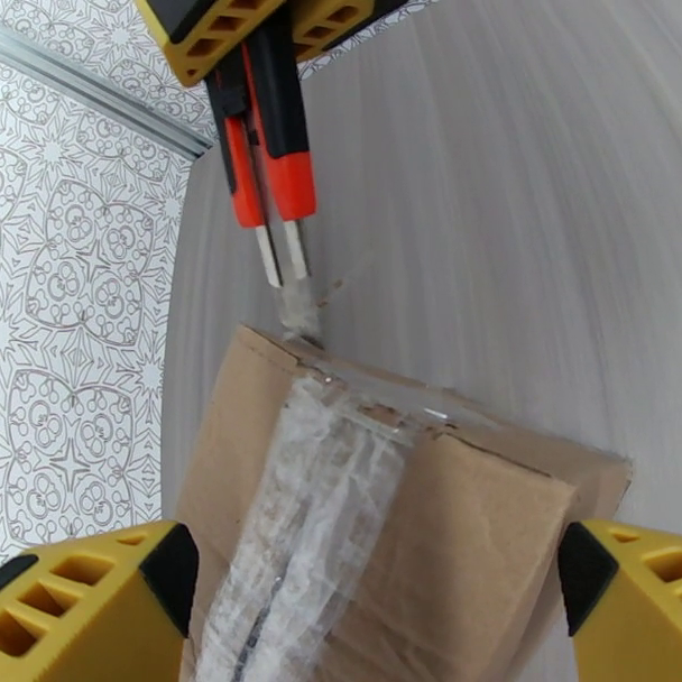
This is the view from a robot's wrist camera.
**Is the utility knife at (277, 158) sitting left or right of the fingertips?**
Left, no doubt.

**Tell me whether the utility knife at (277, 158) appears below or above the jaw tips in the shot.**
The utility knife at (277, 158) appears above the jaw tips in the shot.

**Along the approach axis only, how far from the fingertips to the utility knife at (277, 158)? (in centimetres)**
That'd be 7.9 cm.

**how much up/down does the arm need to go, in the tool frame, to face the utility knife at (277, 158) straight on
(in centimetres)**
Go 6.8 cm up.

